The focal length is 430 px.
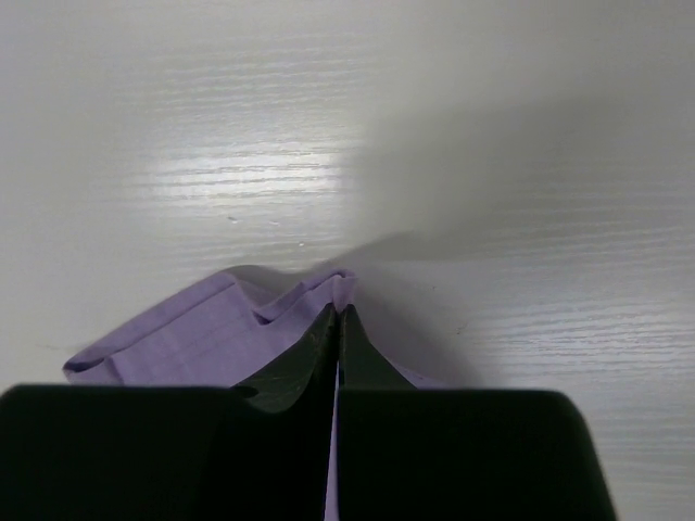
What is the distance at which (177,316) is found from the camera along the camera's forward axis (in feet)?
0.599

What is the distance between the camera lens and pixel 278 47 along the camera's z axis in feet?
0.484

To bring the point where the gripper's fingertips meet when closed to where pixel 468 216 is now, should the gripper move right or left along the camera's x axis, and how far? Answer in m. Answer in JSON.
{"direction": "right", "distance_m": 0.047}

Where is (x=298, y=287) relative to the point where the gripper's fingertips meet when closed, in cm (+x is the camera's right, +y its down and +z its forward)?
(-1.8, -0.7, 2.5)

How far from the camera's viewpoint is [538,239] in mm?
159

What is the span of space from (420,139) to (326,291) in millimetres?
68

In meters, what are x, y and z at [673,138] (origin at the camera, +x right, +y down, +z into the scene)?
(0.107, -0.040, 0.143)

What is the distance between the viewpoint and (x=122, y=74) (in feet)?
0.512

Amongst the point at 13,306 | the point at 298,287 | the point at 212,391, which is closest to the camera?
the point at 212,391

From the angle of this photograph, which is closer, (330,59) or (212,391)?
(212,391)

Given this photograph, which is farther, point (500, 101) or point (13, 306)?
point (13, 306)

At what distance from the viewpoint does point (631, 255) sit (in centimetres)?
15.7

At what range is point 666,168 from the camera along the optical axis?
146mm

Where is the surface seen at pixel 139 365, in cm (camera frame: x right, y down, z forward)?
(-9.9, 4.9, 19.2)

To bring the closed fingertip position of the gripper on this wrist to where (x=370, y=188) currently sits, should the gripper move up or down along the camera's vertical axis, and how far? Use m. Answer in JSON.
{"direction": "up", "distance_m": 0.045}

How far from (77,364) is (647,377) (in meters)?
0.250

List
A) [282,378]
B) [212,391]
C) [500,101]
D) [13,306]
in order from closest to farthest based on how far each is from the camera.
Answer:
[212,391], [282,378], [500,101], [13,306]

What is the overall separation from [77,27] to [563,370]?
228mm

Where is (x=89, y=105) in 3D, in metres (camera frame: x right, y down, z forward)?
(-0.102, -0.058, 0.161)

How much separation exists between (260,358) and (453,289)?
0.088 metres

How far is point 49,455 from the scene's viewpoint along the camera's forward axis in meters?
0.031

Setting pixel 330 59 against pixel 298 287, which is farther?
pixel 298 287

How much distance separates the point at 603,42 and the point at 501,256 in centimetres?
7.8

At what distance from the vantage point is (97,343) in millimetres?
194

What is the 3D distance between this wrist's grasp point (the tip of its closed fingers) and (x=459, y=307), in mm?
52

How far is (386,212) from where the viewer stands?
162mm
